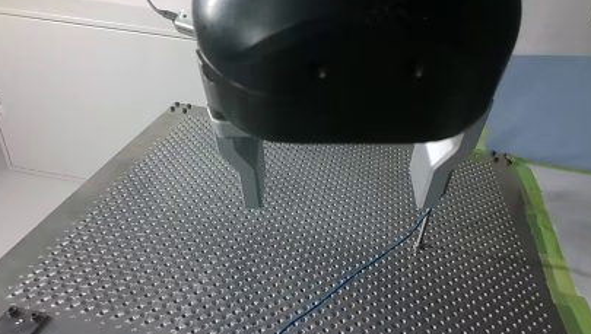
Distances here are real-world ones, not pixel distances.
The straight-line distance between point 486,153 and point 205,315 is 762 mm.
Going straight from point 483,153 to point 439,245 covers 396 mm.
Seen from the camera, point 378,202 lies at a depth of 824 mm.
